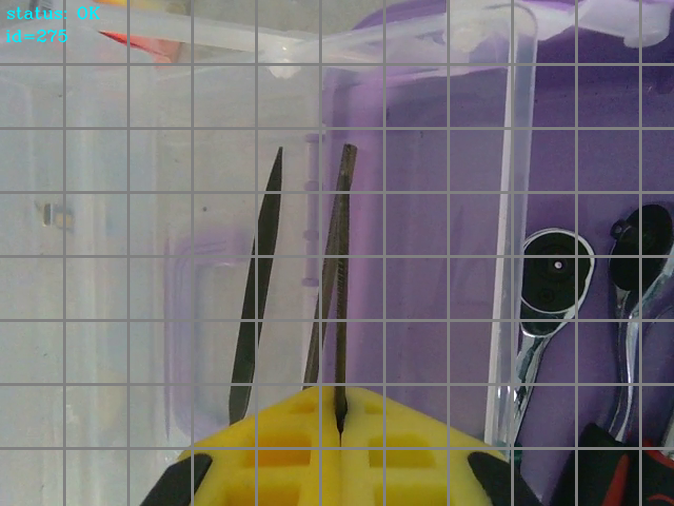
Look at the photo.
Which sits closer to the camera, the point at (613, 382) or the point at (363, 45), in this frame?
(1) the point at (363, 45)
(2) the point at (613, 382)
1
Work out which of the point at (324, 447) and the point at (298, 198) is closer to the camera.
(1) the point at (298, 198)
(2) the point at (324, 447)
2
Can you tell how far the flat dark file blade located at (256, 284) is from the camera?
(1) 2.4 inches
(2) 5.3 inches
2
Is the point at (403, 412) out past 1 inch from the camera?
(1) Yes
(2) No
1
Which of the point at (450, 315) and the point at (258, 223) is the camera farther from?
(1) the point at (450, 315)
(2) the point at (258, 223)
1
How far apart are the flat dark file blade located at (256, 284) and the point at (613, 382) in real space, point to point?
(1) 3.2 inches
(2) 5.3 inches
2
